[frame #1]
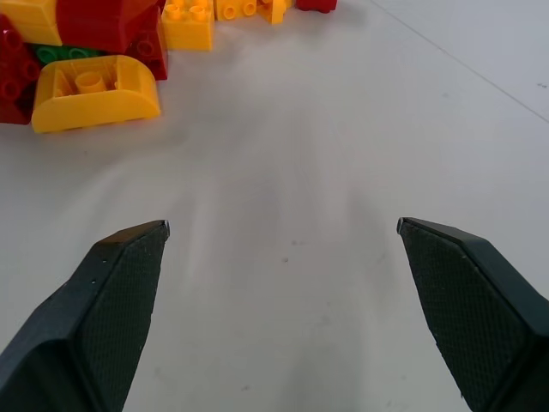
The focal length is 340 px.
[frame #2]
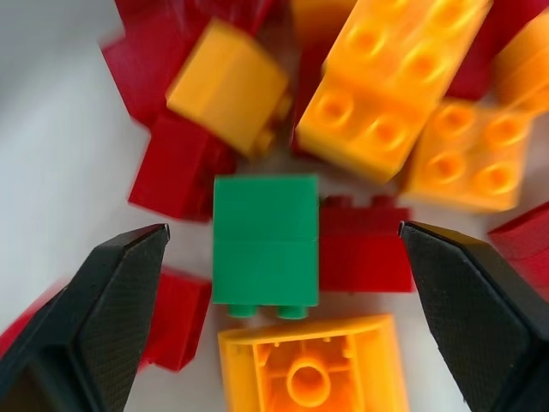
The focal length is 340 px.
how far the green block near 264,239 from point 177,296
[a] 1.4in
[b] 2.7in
[a]
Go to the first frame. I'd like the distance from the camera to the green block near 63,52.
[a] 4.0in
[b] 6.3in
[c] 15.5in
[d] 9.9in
[b]
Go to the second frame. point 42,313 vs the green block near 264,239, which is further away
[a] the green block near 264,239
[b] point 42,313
[a]
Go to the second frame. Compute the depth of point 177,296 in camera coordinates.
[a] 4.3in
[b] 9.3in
[a]
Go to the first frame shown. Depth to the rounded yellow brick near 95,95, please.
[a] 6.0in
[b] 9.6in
[a]
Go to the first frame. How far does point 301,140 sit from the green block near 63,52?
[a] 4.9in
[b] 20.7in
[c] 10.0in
[a]
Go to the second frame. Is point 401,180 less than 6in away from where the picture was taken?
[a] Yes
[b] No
[a]
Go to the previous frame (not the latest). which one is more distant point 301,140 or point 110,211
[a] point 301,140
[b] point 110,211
[a]
